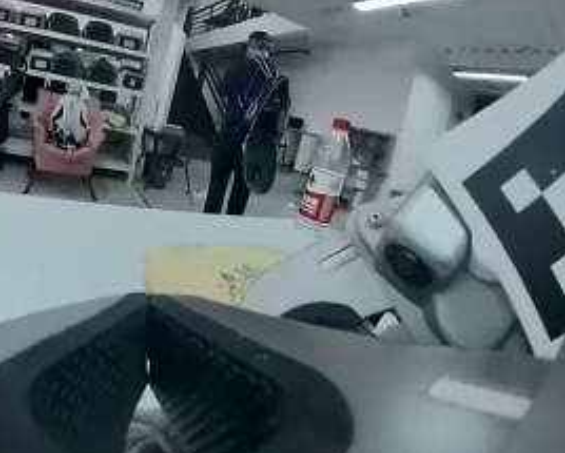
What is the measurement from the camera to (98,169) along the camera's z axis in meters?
3.139

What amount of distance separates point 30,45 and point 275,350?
11.801 feet

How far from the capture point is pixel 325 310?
0.448 ft

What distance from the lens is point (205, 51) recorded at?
519.3cm

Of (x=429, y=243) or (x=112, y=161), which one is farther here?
(x=112, y=161)

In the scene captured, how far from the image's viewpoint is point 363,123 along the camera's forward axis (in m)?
5.402

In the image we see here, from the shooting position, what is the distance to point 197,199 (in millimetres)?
3421

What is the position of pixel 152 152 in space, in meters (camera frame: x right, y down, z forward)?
(-1.394, -0.790, 3.260)

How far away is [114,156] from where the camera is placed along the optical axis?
10.477 ft

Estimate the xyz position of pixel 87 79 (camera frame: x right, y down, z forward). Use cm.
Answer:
(-188.3, -145.6, 252.4)

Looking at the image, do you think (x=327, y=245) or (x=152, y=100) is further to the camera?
(x=152, y=100)

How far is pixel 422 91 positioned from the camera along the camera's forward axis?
5133 millimetres

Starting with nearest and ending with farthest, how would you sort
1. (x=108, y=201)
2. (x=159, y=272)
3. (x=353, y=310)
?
(x=353, y=310) → (x=159, y=272) → (x=108, y=201)

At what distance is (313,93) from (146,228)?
5.831m

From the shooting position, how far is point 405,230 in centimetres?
10.6

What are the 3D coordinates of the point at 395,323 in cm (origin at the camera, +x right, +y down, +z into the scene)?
(4.3, 3.7, 13.1)

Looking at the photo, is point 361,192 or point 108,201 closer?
point 108,201

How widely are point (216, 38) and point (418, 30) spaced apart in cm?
338.9

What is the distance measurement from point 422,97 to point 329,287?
5907 mm

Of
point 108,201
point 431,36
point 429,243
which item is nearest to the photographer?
point 429,243

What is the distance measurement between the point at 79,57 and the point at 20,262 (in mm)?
3220

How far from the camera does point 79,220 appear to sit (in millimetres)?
387

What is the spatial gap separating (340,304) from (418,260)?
0.039 metres
